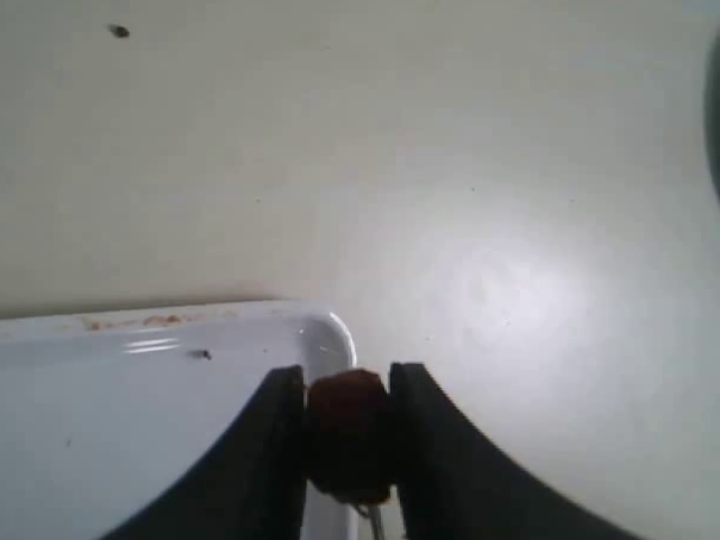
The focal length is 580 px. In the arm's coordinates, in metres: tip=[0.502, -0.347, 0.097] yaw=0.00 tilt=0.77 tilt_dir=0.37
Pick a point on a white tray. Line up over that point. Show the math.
White tray: pixel (73, 401)
Going straight down, the gripper lands at: (345, 408)
Error right in the image ≈ -0.018 m
Error up in the image ≈ -0.023 m
Image right, in the arm's axes = (cos(yaw), sin(yaw)) = (cos(0.00), sin(0.00)) = (1.000, 0.000)
Image up, in the arm's axes = (-sin(yaw), cos(yaw)) = (0.000, 1.000)
Move = error right * image right + error up * image up = -0.018 * (1.000, 0.000) + (-0.023) * (0.000, 1.000) = (-0.018, -0.023) m
Target = tip + move = (0.502, -0.347) + (-0.018, -0.023) = (0.484, -0.370) m
Distance to move = sqrt((-0.018)^2 + (-0.023)^2) = 0.029 m
Already lined up (within 0.02 m)? 0.029 >= 0.02, so no
